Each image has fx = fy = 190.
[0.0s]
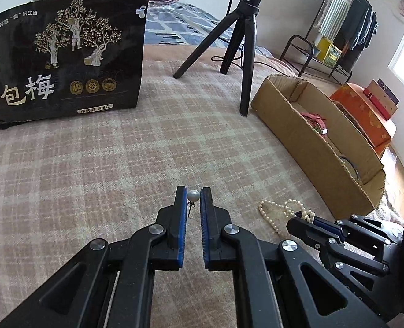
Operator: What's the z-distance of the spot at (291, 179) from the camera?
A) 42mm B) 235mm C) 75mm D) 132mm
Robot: B) 235mm
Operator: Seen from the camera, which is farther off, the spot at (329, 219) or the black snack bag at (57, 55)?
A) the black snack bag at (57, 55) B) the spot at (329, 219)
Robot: B) the spot at (329, 219)
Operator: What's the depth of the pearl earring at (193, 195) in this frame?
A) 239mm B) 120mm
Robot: B) 120mm
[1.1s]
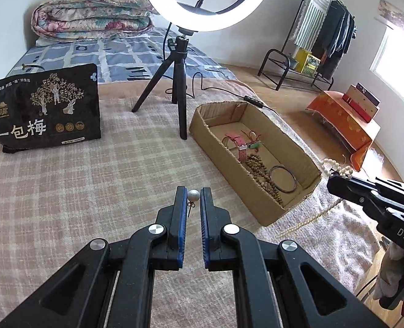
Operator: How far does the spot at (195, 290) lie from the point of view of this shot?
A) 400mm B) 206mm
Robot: B) 206mm
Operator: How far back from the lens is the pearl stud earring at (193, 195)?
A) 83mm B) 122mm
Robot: B) 122mm
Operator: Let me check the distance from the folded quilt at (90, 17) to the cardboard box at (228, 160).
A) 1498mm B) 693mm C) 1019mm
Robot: C) 1019mm
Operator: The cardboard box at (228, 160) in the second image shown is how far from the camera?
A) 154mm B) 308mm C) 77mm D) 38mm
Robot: B) 308mm
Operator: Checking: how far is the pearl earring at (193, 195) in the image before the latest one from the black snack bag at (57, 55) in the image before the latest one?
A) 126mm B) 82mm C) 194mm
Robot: C) 194mm
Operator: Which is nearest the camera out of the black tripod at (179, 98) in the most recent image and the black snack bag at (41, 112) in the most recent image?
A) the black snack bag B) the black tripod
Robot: A) the black snack bag
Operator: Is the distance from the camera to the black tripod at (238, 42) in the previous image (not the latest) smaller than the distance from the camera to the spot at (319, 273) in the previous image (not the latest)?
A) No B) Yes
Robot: A) No
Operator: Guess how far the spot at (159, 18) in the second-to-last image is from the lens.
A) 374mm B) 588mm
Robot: B) 588mm
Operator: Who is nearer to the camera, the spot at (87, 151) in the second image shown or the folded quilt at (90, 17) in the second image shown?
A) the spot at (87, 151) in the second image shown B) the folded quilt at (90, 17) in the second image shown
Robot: A) the spot at (87, 151) in the second image shown
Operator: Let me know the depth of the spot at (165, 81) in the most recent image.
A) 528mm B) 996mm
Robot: A) 528mm
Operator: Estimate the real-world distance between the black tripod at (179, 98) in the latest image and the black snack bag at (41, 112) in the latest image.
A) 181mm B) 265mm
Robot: B) 265mm
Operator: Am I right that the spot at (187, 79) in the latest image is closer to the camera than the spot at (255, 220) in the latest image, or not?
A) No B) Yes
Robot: A) No
